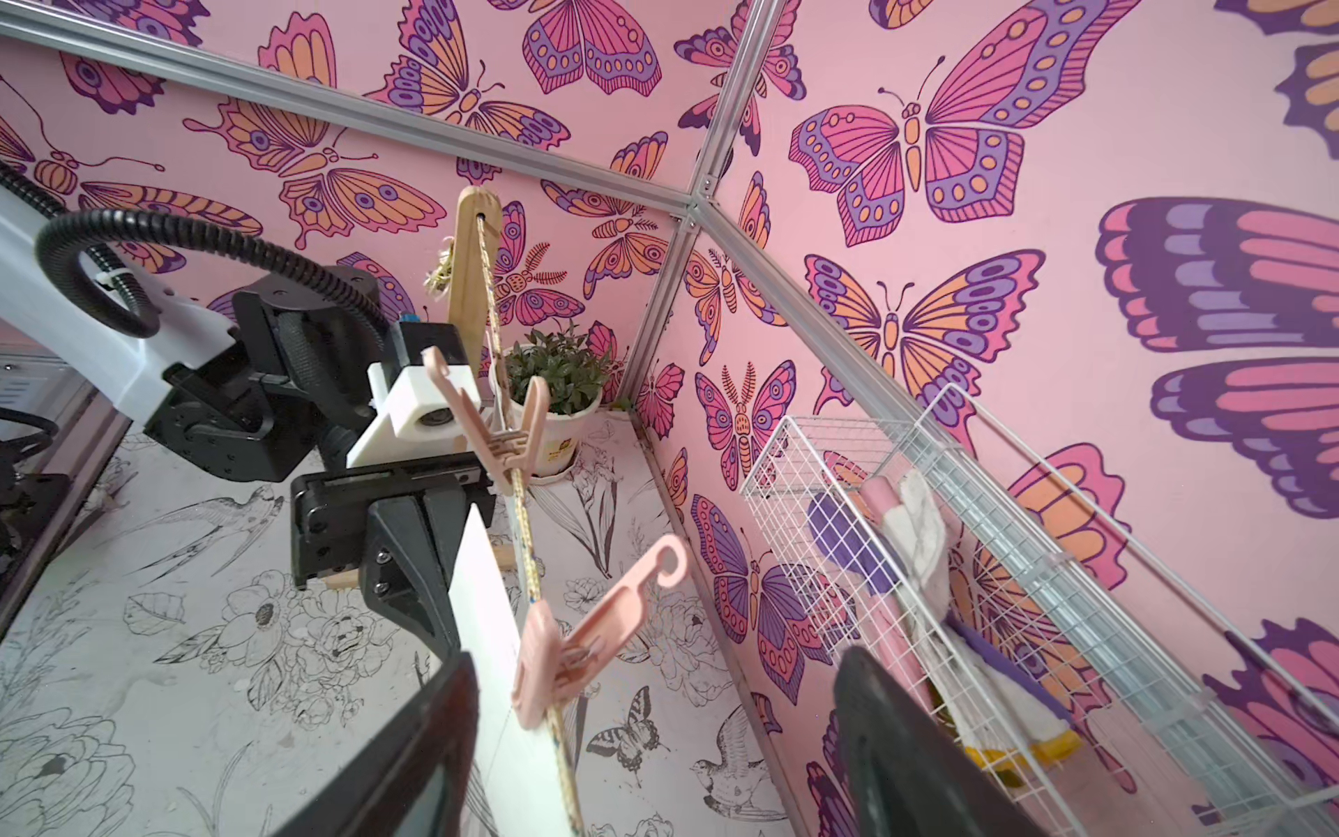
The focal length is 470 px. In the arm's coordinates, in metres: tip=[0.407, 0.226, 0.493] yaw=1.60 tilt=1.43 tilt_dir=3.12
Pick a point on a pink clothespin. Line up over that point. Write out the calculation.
Pink clothespin: pixel (555, 667)
Spot straight below the gripper: (573, 811)
Error right in the image ≈ -0.015 m
Error up in the image ≈ 0.023 m
Image right, in the arm's axes = (cos(yaw), sin(yaw)) = (cos(1.60), sin(1.60)) = (-0.029, 1.000)
Image up, in the arm's axes = (-sin(yaw), cos(yaw)) = (-1.000, -0.029)
Move = error right · image right + error up · image up = -0.015 · (-0.029, 1.000) + 0.023 · (-1.000, -0.029) = (-0.023, -0.016) m
New position = tip + move = (0.407, 0.226) + (-0.023, -0.016) = (0.384, 0.210) m
Distance to move = √((-0.023)² + (-0.016)²) = 0.028 m
Already lined up (within 0.02 m)? 0.028 ≥ 0.02, so no
